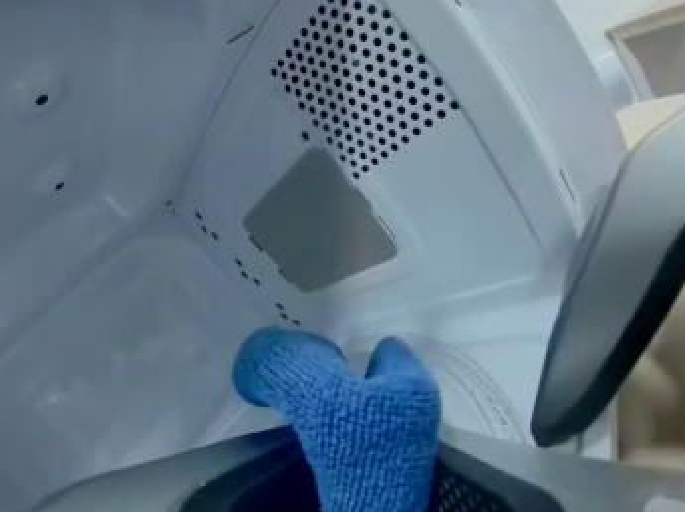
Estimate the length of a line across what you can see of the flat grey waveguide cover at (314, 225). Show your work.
True span: about 7.1 cm
Endpoints: (278, 181), (355, 275)
Span in pixels = sqrt((355 - 278)^2 + (275 - 181)^2) = 122 px
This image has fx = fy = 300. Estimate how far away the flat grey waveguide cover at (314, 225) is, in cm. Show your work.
Depth = focal length * true span / span in pixels = 300 * 7.1 / 122 = 17.5 cm
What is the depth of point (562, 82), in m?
0.101
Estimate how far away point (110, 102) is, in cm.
9.8
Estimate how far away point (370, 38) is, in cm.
9.4
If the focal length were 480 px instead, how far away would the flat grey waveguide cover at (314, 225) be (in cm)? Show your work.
Depth = focal length * true span / span in pixels = 480 * 7.1 / 122 = 27.9 cm
